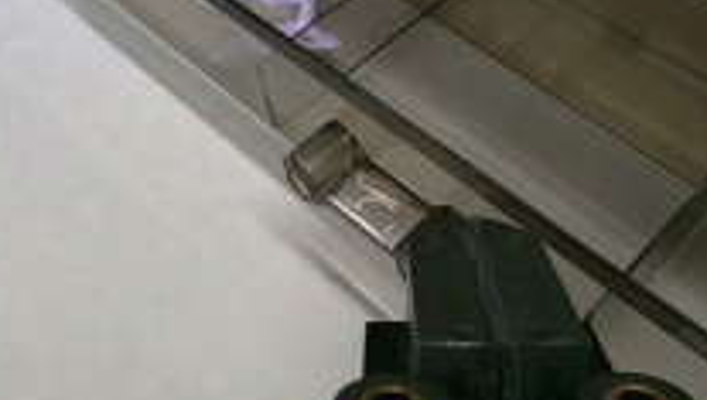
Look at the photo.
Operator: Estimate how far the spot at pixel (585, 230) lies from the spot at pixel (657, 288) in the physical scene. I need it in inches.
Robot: Looks like 0.6 inches.
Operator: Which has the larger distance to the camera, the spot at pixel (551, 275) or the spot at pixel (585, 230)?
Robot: Looks like the spot at pixel (585, 230).
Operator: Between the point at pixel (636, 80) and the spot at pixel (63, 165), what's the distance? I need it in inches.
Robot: About 4.4 inches, straight-line.
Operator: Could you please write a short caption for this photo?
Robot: A dark gripper reaches towards the edge of a transparent structure beside a pale, plain surface.
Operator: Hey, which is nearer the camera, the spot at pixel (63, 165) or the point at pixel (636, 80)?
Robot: It looks like the point at pixel (636, 80) is nearer.
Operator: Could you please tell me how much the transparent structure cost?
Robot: I'm sorry, but the price of the transparent structure can't be told from this photo.
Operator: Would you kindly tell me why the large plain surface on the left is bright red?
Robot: Actually, the large plain surface on the left isn't red; it is a pale whitish grey.
